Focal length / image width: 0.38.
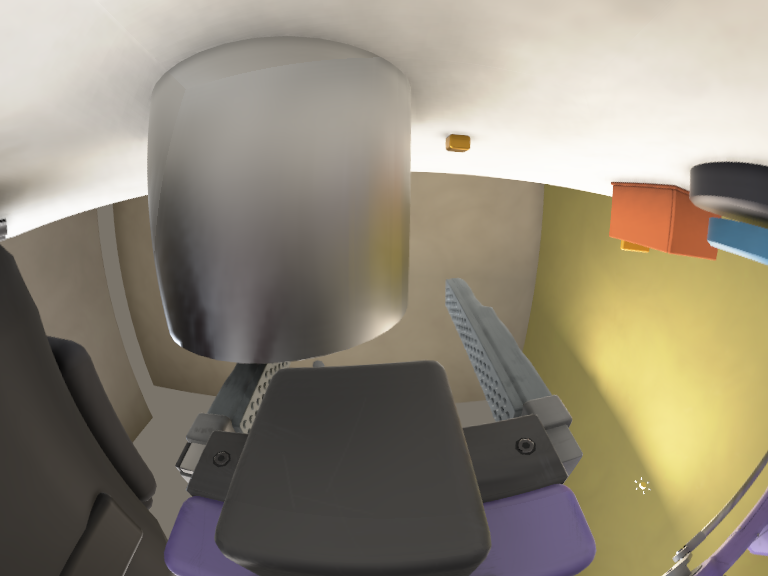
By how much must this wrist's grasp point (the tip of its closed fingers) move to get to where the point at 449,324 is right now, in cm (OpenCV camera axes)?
(49.1, 26.5, 196.2)

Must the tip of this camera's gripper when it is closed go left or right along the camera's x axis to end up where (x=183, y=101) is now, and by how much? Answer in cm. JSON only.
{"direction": "left", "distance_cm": 4.7}

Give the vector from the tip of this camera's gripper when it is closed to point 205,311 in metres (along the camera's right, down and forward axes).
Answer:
(-0.043, 0.001, -0.100)

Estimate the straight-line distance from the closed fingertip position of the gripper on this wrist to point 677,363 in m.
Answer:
1.15

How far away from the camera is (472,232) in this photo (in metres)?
1.93

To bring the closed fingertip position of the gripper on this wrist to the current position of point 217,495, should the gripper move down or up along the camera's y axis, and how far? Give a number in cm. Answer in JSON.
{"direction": "down", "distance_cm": 3.7}

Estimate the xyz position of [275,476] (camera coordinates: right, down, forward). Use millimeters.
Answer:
(-13, 23, 29)

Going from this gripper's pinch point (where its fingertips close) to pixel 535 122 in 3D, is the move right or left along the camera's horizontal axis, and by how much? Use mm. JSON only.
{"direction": "right", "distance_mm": 79}

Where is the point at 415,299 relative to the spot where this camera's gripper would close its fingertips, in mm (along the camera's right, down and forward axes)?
(227, 76, 1894)

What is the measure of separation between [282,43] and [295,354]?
81 millimetres

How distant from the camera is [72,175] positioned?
116mm

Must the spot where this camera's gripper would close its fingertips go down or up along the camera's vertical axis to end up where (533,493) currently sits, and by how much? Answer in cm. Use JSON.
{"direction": "down", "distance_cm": 3.3}

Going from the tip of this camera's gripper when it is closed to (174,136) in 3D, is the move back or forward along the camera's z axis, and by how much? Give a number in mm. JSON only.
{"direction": "back", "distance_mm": 113}

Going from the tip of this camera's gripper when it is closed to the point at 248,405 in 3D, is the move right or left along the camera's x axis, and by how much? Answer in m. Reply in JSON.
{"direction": "left", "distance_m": 0.039}

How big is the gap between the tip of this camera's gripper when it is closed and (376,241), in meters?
0.09

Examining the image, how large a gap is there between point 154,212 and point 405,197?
0.08m

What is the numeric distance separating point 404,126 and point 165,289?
0.300 ft

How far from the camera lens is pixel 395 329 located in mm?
2128

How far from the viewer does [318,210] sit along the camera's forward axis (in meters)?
0.07

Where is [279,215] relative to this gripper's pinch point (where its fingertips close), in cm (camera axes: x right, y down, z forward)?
(-2.0, -2.2, -10.5)
